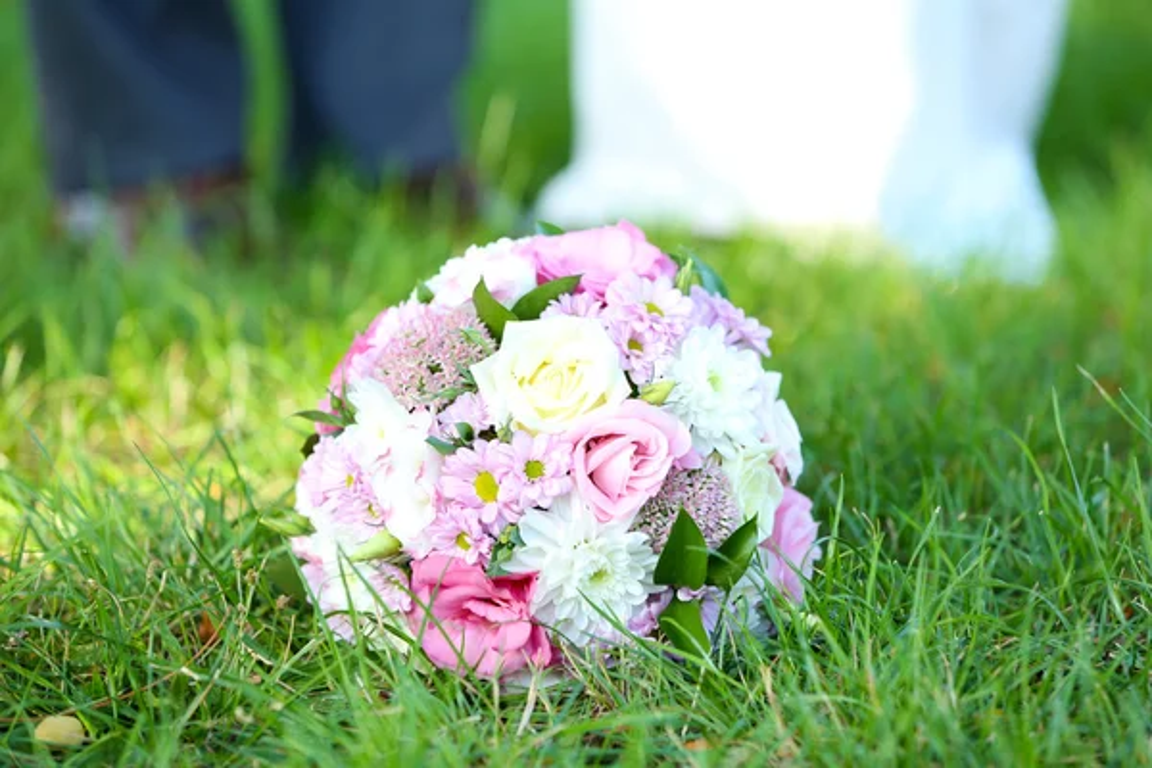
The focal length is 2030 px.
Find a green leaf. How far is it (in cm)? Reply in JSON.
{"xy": [684, 555], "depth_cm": 88.1}
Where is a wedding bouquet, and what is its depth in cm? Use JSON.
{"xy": [552, 461], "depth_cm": 87.0}
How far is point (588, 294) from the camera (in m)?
0.917
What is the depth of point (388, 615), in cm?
89.7
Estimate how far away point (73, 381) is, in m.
1.269
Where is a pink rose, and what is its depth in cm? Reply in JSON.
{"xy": [598, 256], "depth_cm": 95.4}
